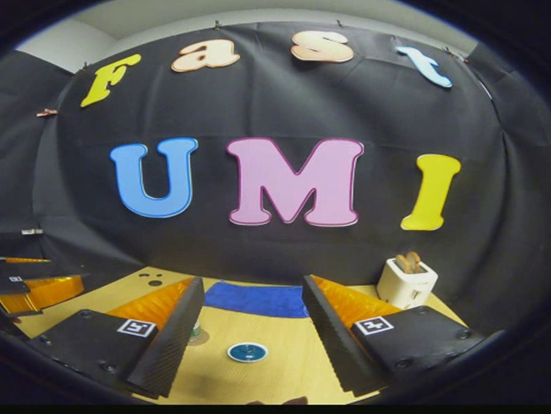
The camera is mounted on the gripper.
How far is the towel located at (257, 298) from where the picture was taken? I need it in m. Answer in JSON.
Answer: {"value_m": 0.635}
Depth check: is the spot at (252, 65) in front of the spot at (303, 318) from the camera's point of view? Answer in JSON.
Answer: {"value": true}
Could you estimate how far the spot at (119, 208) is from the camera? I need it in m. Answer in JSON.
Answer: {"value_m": 0.589}
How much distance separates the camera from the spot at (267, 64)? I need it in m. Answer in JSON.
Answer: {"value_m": 0.456}
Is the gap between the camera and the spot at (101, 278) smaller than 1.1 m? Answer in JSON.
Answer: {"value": true}
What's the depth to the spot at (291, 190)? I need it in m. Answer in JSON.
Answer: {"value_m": 0.558}
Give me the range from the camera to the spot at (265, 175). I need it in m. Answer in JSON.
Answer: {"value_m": 0.549}
